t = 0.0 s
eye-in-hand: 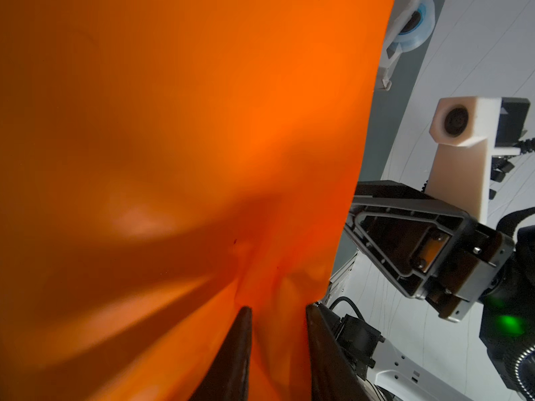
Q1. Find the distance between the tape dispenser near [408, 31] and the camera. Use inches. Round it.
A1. around 9 inches

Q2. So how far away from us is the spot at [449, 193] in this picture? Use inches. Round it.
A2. around 7 inches

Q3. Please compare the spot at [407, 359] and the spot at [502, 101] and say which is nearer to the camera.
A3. the spot at [502, 101]

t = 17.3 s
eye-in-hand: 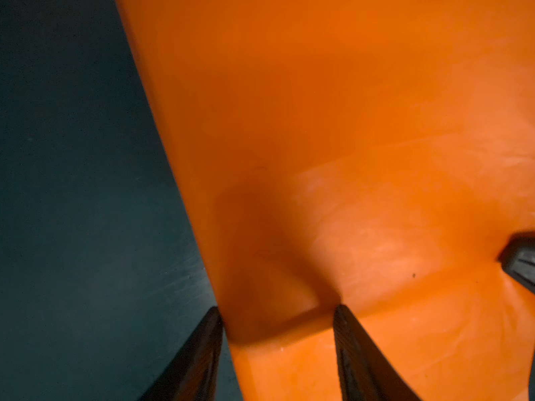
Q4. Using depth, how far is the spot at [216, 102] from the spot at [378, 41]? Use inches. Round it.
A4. around 2 inches

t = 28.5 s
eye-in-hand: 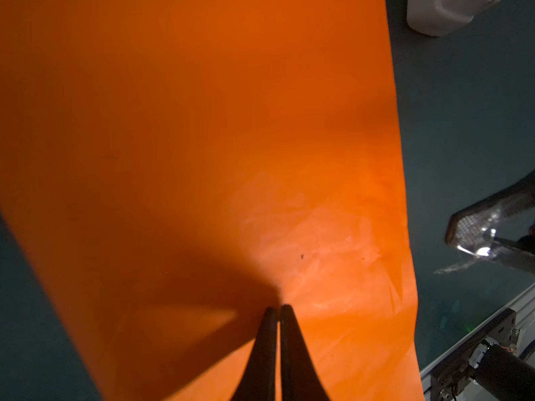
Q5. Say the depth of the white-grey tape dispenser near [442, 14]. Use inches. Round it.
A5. around 6 inches

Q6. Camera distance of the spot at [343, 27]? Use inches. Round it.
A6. around 3 inches

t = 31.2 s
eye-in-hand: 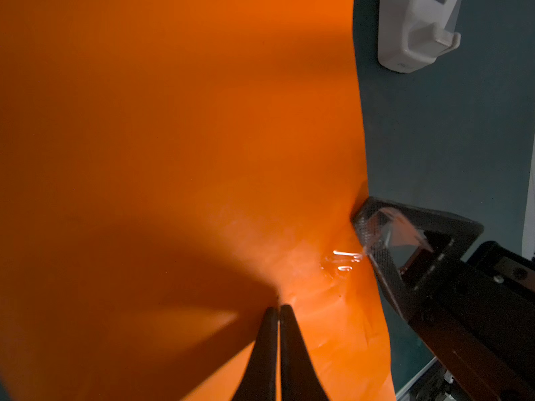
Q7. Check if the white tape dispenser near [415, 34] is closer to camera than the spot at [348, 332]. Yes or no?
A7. no

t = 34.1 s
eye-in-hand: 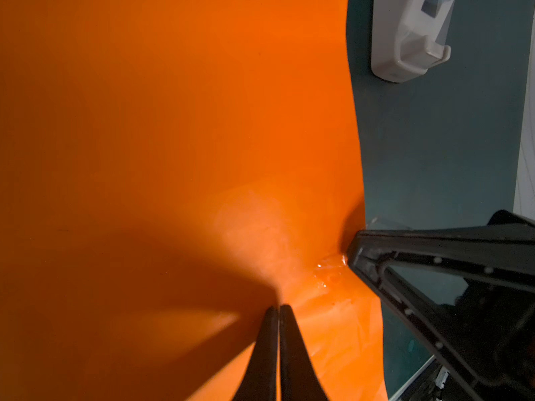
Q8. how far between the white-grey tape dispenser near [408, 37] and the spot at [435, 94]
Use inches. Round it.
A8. around 4 inches

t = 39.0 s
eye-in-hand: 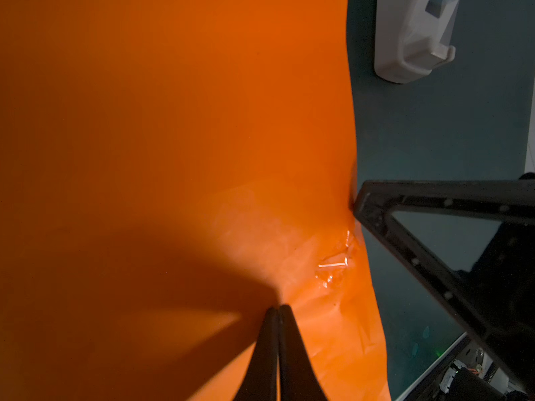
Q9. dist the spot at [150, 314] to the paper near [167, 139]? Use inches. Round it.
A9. around 2 inches

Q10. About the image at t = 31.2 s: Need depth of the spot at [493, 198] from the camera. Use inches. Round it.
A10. around 13 inches

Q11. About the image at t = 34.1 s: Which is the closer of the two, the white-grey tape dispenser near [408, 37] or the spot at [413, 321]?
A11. the spot at [413, 321]

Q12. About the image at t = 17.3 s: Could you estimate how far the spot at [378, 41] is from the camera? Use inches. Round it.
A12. around 3 inches

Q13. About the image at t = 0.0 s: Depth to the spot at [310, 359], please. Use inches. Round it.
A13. around 3 inches

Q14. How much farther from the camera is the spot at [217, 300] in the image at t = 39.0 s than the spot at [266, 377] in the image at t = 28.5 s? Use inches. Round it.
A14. 1 inch

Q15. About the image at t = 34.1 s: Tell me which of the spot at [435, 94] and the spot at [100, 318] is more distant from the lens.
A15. the spot at [435, 94]

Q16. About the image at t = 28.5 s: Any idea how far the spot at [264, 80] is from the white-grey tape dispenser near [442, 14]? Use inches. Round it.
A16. around 7 inches

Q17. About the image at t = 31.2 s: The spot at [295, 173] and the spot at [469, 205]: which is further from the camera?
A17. the spot at [469, 205]

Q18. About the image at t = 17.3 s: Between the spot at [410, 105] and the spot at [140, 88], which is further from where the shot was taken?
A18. the spot at [140, 88]

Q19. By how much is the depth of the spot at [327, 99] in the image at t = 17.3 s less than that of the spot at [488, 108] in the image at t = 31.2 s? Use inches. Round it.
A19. 8 inches

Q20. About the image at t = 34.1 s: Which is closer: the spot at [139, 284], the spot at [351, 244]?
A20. the spot at [139, 284]

